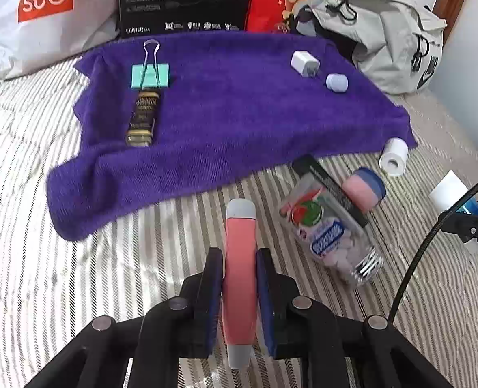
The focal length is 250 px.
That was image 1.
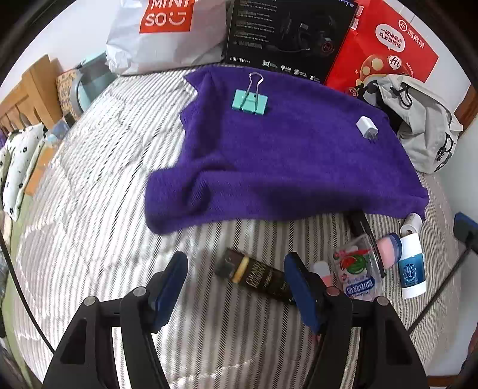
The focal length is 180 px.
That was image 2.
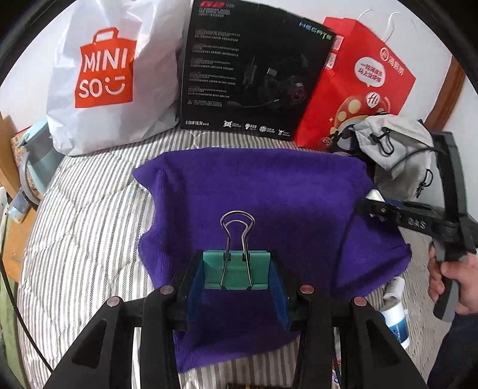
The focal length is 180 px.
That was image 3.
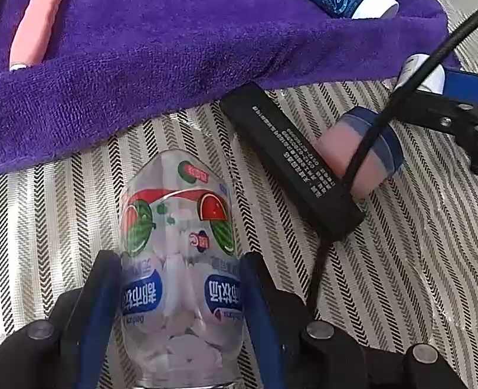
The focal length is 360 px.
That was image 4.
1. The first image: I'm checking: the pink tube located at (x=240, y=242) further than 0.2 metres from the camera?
nope
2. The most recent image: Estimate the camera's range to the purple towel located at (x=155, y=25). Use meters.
0.173
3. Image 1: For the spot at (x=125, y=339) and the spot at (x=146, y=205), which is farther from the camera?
spot at (x=146, y=205)
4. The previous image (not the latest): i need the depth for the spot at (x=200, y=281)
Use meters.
0.097
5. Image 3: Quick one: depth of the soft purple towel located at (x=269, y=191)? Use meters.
0.238
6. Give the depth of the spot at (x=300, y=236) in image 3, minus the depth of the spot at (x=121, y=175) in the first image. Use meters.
0.058
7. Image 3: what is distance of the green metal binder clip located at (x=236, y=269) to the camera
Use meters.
0.110
